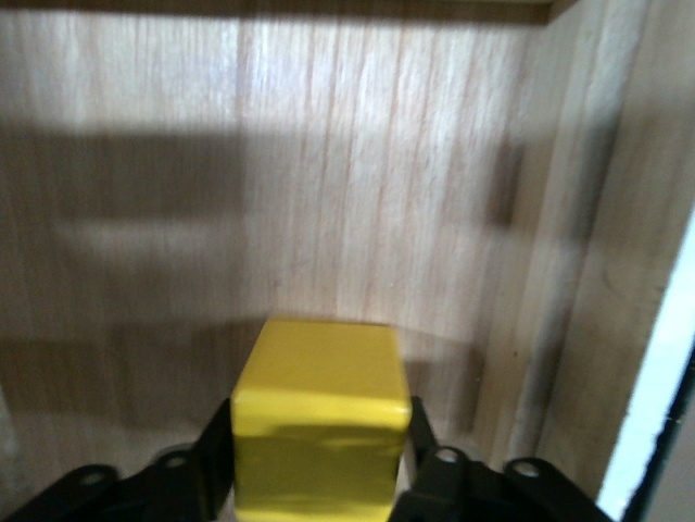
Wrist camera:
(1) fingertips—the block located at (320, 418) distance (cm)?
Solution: 5.3 cm.
